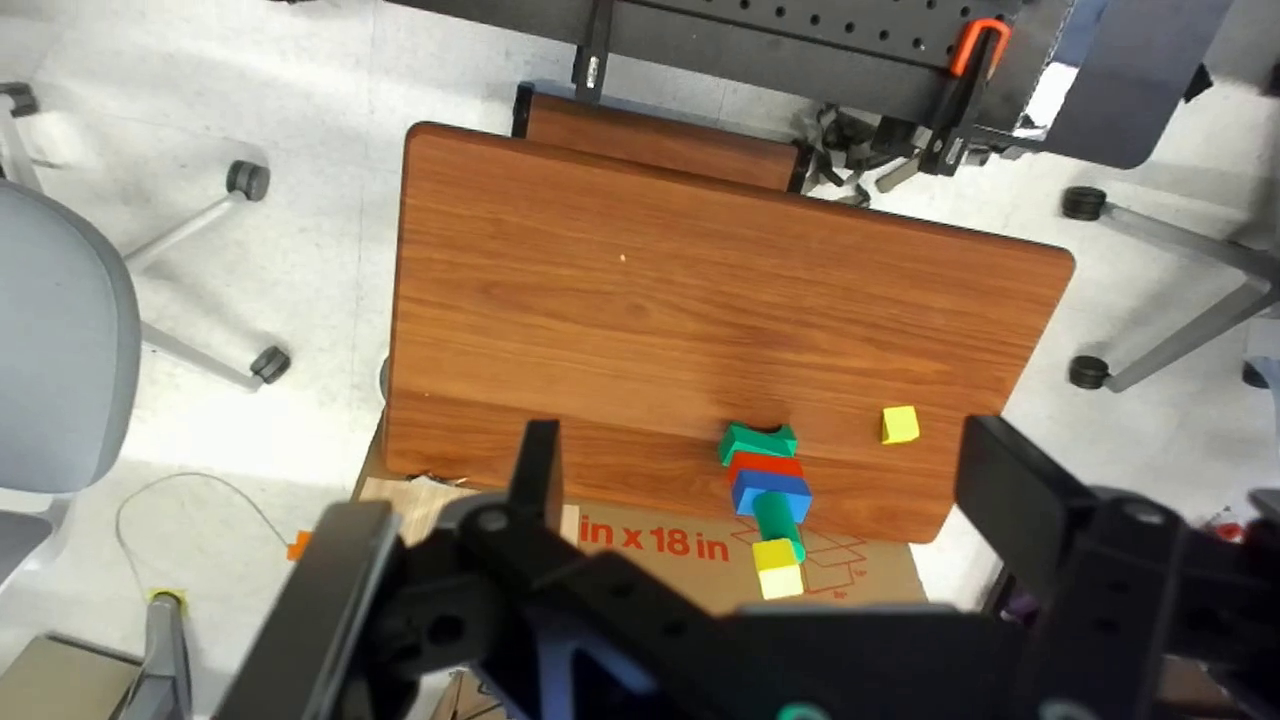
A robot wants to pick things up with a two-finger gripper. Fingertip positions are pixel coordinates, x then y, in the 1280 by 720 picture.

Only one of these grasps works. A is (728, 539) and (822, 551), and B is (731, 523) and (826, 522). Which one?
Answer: A

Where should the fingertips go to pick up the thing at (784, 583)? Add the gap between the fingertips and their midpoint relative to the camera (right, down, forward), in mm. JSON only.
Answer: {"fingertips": [[736, 575], [825, 543]], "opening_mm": 74, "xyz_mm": [111, 156, 574]}

